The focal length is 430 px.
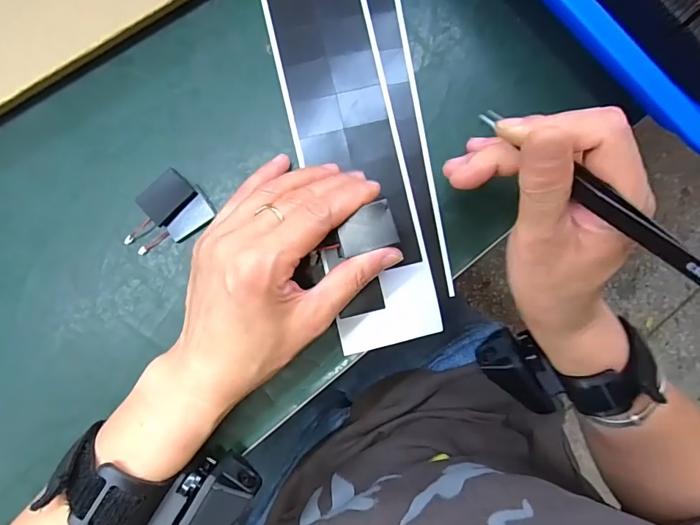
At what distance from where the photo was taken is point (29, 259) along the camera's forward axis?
272mm

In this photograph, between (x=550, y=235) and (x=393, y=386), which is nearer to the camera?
(x=550, y=235)

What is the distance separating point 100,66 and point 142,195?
0.290 feet

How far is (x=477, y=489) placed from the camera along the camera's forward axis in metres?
0.258

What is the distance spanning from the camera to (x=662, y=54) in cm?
27.5

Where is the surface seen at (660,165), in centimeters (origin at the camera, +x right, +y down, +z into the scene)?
(73.6, -23.0, 103.0)

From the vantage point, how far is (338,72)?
27.9cm

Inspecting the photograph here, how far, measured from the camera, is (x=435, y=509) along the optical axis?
255 mm

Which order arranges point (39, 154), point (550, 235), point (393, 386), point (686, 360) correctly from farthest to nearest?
point (686, 360) → point (393, 386) → point (39, 154) → point (550, 235)

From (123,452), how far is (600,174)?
0.863ft

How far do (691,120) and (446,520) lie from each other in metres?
0.263

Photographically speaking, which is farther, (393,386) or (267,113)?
(393,386)

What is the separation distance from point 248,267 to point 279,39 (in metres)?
0.165

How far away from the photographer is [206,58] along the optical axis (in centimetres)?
28.0

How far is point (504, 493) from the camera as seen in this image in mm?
247

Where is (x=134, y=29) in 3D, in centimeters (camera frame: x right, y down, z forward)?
(-13.5, -14.6, 27.2)

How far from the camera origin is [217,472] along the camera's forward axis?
0.239 meters

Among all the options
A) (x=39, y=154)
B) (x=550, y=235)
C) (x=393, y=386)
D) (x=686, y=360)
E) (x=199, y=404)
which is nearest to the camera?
(x=550, y=235)

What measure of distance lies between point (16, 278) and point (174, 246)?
9.9cm

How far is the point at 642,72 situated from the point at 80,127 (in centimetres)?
34.2

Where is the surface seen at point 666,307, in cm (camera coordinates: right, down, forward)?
(74.9, 10.7, 102.9)

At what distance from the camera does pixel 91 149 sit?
277 mm
